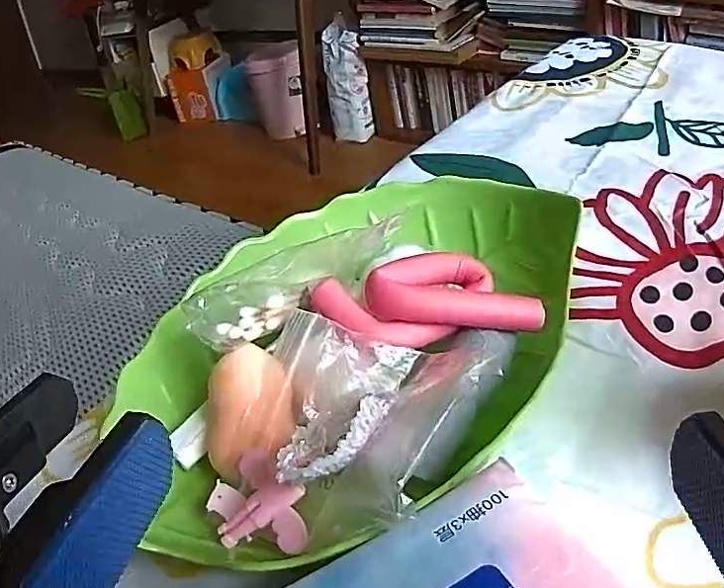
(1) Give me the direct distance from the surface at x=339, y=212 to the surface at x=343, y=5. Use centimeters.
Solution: 179.0
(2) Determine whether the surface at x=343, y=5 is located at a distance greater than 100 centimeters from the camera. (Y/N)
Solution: Y.
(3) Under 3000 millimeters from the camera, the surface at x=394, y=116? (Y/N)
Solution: Y.
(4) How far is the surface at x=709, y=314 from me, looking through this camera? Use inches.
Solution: 10.1
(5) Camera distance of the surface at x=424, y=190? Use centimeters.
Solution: 32.2
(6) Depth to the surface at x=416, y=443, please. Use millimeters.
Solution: 193
